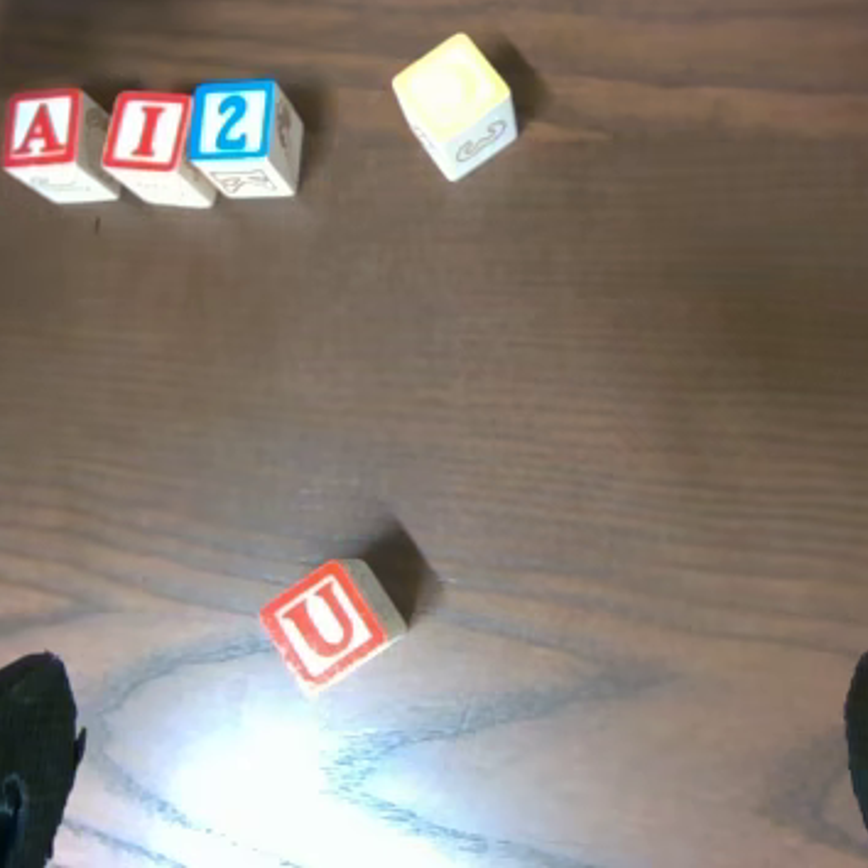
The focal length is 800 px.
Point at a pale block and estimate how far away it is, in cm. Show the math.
Location: (148, 133)
Endpoints: (159, 94), (159, 204)
Apparent size = 204 - 94 = 110 px
True size ~ 3.8 cm
Distance from the camera = focal length * true size / apparent size = 800 * 3.8 / 110 = 27.6 cm
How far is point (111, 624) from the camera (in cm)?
28.4
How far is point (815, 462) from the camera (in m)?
0.25
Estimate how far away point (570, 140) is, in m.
0.28
